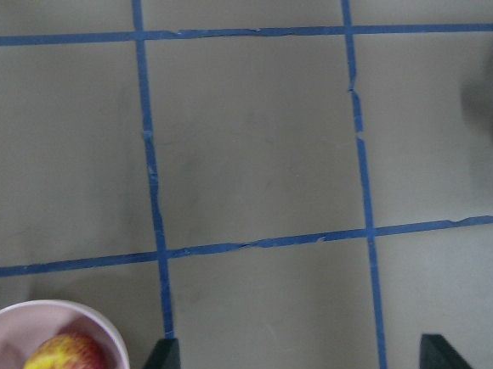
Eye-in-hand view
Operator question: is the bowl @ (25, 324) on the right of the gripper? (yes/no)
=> no
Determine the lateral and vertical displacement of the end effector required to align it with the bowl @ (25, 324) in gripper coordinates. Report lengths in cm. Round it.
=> The gripper should go 26 centimetres to the left and 9 centimetres down.
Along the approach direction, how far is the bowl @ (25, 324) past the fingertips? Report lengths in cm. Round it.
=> It's 23 centimetres.
